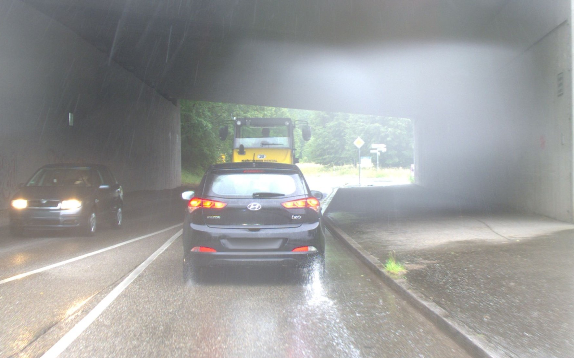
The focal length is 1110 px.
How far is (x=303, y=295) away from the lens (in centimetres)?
1254

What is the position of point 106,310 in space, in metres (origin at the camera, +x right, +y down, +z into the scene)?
(-1.78, 1.29, 10.98)

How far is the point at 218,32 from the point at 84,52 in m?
6.27

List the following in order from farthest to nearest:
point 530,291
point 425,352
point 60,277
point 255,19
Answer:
1. point 255,19
2. point 60,277
3. point 530,291
4. point 425,352

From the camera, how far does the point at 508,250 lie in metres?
16.1

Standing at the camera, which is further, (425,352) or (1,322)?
(1,322)

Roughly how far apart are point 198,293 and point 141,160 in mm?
37618

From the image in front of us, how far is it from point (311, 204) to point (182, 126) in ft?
160

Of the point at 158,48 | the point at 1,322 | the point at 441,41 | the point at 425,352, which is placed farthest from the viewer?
the point at 158,48

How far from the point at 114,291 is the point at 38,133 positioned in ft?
72.4

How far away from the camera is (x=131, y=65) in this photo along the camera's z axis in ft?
156

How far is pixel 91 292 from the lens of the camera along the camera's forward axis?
12.5 metres

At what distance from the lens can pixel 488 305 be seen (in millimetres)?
10394

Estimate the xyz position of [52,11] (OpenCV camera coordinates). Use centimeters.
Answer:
(-846, -603, 4017)

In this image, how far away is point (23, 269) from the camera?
15.2 m

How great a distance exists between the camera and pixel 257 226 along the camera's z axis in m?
12.7

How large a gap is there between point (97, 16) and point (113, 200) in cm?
2003

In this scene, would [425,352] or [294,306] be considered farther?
[294,306]

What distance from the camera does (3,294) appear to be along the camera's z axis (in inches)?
483

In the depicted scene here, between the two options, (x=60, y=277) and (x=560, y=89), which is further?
(x=560, y=89)

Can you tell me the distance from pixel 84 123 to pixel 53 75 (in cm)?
412

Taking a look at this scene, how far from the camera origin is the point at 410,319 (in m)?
10.3

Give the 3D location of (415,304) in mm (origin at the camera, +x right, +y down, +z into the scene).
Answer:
(1296, 1265, 11245)
